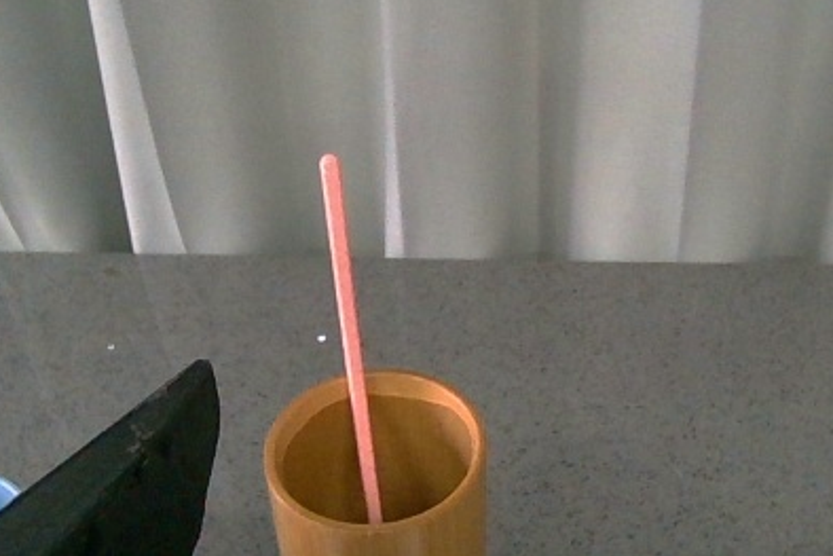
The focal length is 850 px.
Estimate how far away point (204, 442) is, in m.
0.10
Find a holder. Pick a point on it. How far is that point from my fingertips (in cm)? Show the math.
Where the fingertips would meet: at (544, 386), depth ≈ 10.0 cm
Holder: at (375, 546), depth ≈ 28.0 cm
Ahead = object depth - fingertip depth = 28.0 - 10.0 = 18.0 cm
Right of the fingertips ≈ -4.2 cm
Down from the fingertips ≈ 9.4 cm
Total distance = √(ahead² + right² + down²) = √(18.0² + (-4.2)² + 9.4²) = 20.7 cm
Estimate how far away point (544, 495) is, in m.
0.45
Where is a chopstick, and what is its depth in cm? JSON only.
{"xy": [349, 324], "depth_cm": 32.9}
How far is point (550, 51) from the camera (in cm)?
58.5
